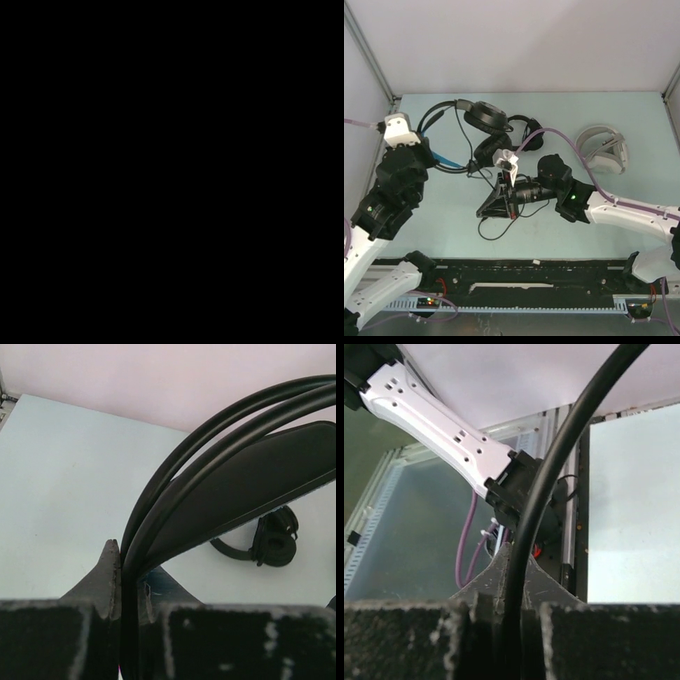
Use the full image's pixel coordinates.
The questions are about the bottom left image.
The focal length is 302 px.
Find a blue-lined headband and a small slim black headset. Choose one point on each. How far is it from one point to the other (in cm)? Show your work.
Blue-lined headband: at (256, 477), depth ≈ 9.4 cm
Small slim black headset: at (271, 543), depth ≈ 53.8 cm
Difference in the image plane ≈ 21.7 cm
Depth difference = 53.8 − 9.4 = 44.4 cm
Total distance = √(difference in the image plane² + depth difference²) = √(21.7² + 44.4²) = 49.4 cm
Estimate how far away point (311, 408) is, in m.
0.090
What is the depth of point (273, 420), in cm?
9.0
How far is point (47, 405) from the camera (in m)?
0.675
